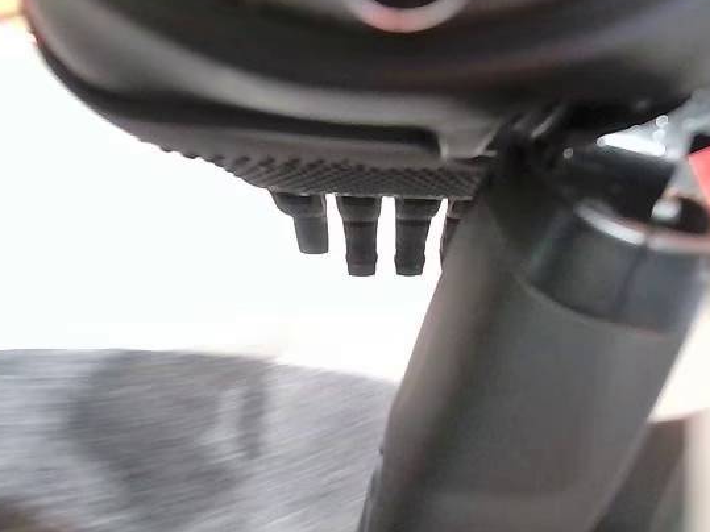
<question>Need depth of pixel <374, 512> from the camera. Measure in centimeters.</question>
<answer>8.2 cm.</answer>
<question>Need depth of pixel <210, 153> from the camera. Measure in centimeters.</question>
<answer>7.0 cm.</answer>
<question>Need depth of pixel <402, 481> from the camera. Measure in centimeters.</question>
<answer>7.4 cm.</answer>
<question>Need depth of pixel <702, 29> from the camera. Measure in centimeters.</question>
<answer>4.4 cm.</answer>
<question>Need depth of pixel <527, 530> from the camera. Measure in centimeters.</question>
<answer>6.3 cm.</answer>
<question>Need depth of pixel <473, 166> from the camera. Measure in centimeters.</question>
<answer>6.8 cm.</answer>
